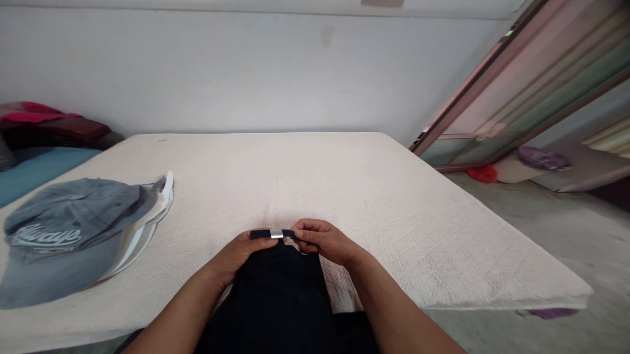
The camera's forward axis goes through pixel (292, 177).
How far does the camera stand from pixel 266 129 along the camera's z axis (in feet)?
2.717

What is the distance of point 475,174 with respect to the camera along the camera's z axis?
1225mm

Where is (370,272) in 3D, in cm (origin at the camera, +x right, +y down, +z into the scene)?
(11.0, 17.9, 22.1)

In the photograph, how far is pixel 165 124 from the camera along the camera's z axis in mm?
738

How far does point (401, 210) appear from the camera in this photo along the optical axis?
1.391ft

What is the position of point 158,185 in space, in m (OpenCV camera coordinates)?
(-0.383, 0.030, 0.448)

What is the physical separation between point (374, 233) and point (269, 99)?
82.8cm

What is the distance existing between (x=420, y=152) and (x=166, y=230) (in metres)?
1.369

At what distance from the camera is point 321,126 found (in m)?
0.866

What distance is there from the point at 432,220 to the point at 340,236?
1.068ft

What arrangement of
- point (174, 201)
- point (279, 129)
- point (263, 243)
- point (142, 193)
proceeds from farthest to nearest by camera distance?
point (279, 129) > point (174, 201) > point (142, 193) > point (263, 243)

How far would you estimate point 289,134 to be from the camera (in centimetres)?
82.0

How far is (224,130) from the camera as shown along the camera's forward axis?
31.04 inches

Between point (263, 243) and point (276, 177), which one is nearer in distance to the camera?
point (263, 243)

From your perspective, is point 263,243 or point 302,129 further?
point 302,129

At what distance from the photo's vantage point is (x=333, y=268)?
0.305 m

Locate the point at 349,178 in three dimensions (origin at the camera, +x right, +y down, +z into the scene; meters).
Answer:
(0.192, 0.002, 0.523)

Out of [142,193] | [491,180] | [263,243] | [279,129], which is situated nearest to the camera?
[263,243]

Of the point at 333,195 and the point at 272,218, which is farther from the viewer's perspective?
the point at 333,195

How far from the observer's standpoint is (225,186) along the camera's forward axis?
0.487 meters

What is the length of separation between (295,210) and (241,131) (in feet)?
2.122

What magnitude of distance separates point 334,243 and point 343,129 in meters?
0.868

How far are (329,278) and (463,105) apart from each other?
112.5cm
